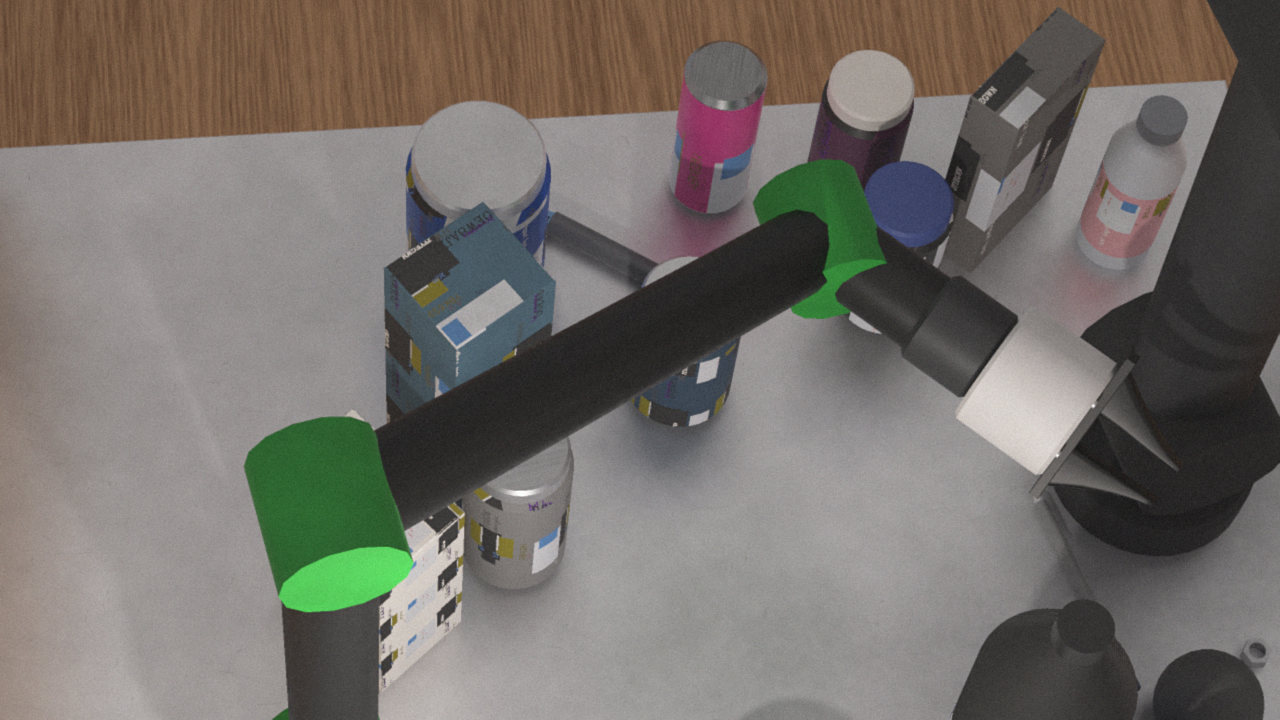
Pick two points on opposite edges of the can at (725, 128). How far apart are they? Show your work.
Physical span ≈ 5.1 cm
Opposite edges: (677, 121), (756, 133)
Apparent span = √((756 − 677)² + (133 − 121)²) = 80 px
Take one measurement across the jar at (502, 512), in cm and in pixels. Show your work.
Physical span ≈ 6.1 cm
Opposite edges: (465, 512), (568, 512)
Apparent span = 568 − 465 = 103 px
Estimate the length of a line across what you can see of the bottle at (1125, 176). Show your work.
Physical span ≈ 5.0 cm
Opposite edges: (1100, 166), (1172, 196)
Apparent span = √((1172 − 1100)² + (196 − 166)²) = 78 px
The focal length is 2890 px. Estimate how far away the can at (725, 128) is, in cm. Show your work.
Distance from the camera = focal length × physical span / apparent span = 2890 × 5.1 / 80 = 184.2 cm
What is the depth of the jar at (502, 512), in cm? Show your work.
Distance from the camera = focal length × physical span / apparent span = 2890 × 6.1 / 103 = 171.2 cm
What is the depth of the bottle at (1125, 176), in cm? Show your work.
Distance from the camera = focal length × physical span / apparent span = 2890 × 5.0 / 78 = 185.3 cm
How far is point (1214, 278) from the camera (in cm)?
158.4
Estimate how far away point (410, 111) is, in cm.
298.8
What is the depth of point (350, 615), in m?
1.33
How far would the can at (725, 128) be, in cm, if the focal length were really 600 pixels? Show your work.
Distance from the camera = focal length × physical span / apparent span = 600 × 5.1 / 80 = 38.2 cm
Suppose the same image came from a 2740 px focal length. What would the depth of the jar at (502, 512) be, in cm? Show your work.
Distance from the camera = focal length × physical span / apparent span = 2740 × 6.1 / 103 = 162.3 cm
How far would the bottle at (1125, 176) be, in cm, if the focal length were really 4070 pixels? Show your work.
Distance from the camera = focal length × physical span / apparent span = 4070 × 5.0 / 78 = 260.9 cm
